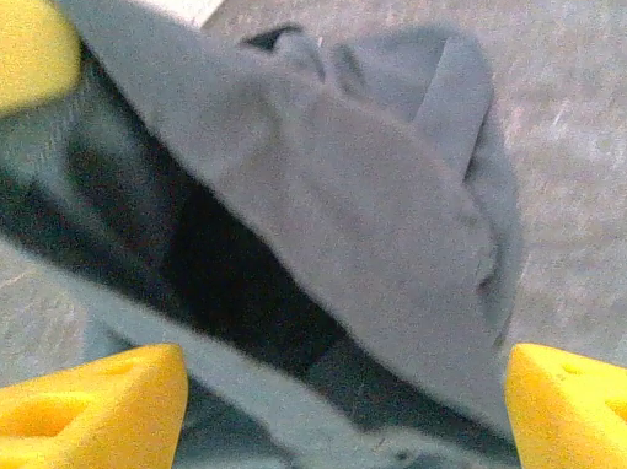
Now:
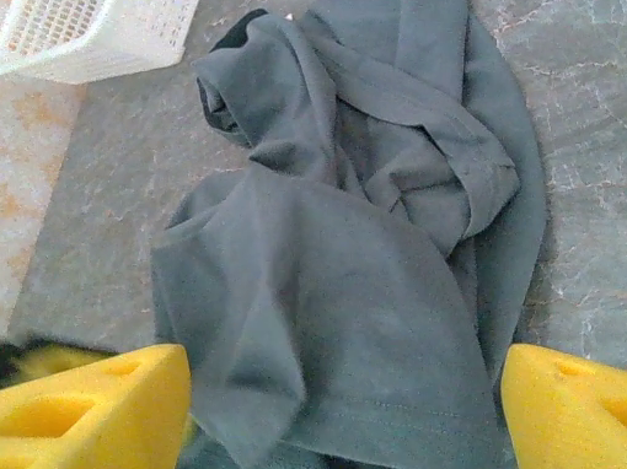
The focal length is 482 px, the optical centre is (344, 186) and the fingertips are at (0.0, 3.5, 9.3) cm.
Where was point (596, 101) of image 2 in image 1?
[577, 222]
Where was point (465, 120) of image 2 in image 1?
[464, 199]
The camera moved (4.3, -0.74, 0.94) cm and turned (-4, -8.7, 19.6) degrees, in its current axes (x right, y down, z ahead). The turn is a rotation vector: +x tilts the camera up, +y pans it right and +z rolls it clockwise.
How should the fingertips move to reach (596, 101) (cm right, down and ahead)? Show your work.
Same point in image 1: (577, 222)
Lens distortion: small
Corrected for the turn = (577, 222) rotated by (4, 8.7, -19.6) degrees = (667, 90)
Parallax in x = 667 - 596 = 71 px
Pixels from centre = 667 - 344 = 323 px
Depth = (focal length * move right - pixels from centre * move ahead) / parallax = (482 * 4.3 - 323 * 0.94) / 71 = (2072.6 - 303.62) / 71 = 1768.98 / 71 = 24.9 cm
Right of the camera ≈ 13.2 cm
Down from the camera ≈ -4.4 cm
From the fingertips = (right, down, depth) - fingertips = (13.2, -4.4, 24.9) - (0.0, 3.5, 9.3) = (13.2, -7.9, 15.6) cm
Would the fingertips close on that exact spot? no
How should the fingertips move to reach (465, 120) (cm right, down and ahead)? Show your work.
Same point in image 1: (464, 199)
Lens distortion: small
Corrected for the turn = (464, 199) rotated by (4, 8.7, -19.6) degrees = (536, 110)
Parallax in x = 536 - 465 = 71 px
Pixels from centre = 536 - 344 = 192 px
Depth = (focal length * move right - pixels from centre * move ahead) / parallax = (482 * 4.3 - 192 * 0.94) / 71 = (2072.6 - 180.48) / 71 = 1892.12 / 71 = 26.6 cm
Right of the camera = (x - centre x) * depth / focal length = (465 - 344) * 26.6 / 482 = 6.7 cm
Down from the camera = (y - centre y) * depth / focal length = (120 - 186) * 26.6 / 482 = -3.6 cm
From the fingertips = (right, down, depth) - fingertips = (6.7, -3.6, 26.6) - (0.0, 3.5, 9.3) = (6.7, -7.1, 17.3) cm
Would the fingertips close on that exact spot? no
